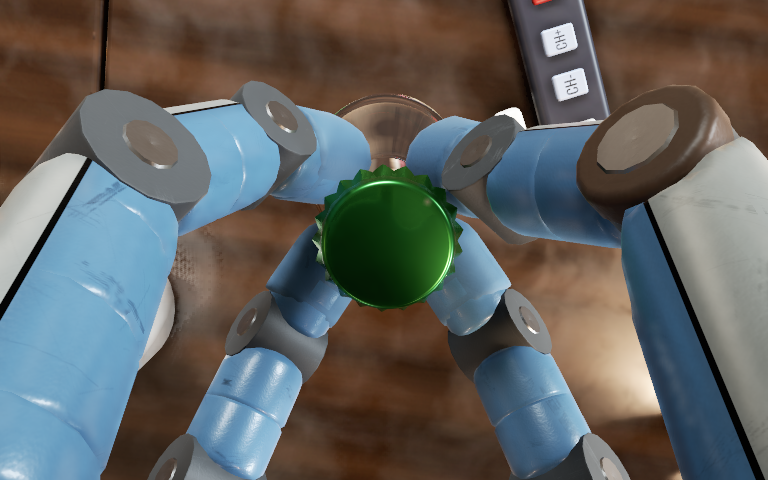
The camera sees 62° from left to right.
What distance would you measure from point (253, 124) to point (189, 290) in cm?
34.6

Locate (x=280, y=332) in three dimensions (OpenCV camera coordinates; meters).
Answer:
(-0.026, 0.023, 0.163)

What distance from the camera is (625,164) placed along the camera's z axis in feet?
0.300

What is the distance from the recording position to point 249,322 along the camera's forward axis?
166 mm

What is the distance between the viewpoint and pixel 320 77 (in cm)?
41.9

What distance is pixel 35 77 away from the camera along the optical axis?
1.380ft

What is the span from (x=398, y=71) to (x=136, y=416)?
0.993 ft

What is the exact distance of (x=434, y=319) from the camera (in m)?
0.446

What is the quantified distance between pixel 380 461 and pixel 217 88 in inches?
11.12

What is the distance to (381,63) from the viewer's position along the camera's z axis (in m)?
0.417

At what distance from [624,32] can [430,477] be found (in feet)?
1.086

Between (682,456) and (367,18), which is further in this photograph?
(367,18)

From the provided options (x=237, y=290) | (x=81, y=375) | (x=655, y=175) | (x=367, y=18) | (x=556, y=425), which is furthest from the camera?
(x=237, y=290)

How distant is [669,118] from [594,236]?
0.023 meters

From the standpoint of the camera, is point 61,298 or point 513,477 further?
point 513,477

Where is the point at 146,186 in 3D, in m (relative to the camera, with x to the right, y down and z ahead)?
(-0.033, -0.007, 0.089)

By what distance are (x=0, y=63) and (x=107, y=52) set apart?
0.070 metres

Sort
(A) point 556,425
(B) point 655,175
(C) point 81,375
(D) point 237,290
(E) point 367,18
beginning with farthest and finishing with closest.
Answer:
1. (D) point 237,290
2. (E) point 367,18
3. (A) point 556,425
4. (B) point 655,175
5. (C) point 81,375

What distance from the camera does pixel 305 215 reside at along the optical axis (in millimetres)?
434

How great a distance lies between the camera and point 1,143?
0.428m

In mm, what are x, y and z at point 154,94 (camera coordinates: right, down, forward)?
(-150, -95, 422)

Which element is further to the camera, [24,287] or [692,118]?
[692,118]

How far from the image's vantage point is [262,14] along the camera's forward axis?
16.23 inches
